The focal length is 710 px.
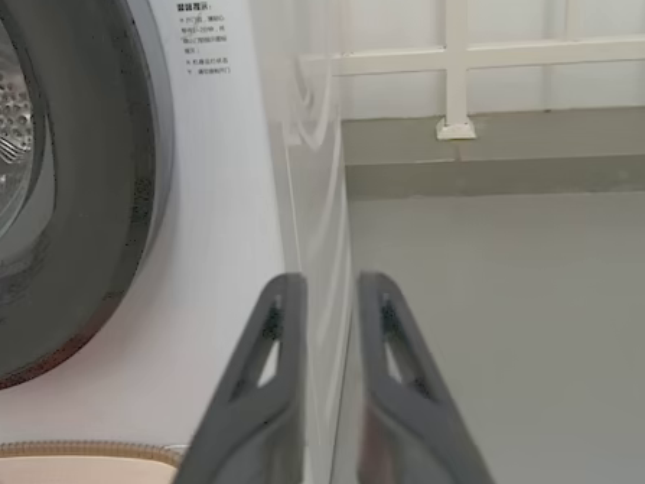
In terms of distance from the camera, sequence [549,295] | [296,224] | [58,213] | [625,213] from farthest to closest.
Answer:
1. [625,213]
2. [549,295]
3. [296,224]
4. [58,213]

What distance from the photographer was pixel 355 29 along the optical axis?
146.4cm

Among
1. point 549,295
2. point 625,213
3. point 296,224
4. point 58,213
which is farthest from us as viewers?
point 625,213

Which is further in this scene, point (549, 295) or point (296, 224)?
point (549, 295)

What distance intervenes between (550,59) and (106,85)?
114.1 centimetres

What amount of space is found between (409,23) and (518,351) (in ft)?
2.592

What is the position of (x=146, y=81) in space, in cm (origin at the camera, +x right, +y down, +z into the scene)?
(-11.1, -10.0, 43.9)

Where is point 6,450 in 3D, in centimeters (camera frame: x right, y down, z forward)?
(-29.2, 19.1, 64.4)

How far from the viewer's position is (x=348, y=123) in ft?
5.135

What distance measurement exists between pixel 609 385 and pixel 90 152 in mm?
685

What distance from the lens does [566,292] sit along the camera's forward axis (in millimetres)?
1056

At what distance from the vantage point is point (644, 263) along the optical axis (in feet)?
3.618

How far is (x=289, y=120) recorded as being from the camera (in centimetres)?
55.4

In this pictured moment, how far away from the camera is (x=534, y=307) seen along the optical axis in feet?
3.375

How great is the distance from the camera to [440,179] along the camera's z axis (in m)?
1.377

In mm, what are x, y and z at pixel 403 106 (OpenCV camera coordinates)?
(171, -296, 1543)

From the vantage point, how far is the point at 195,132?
0.490 meters

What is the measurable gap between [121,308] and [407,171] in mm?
892

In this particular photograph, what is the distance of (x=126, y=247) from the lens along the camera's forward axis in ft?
1.594

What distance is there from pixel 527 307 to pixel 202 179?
661 mm

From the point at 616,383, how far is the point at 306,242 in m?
0.476
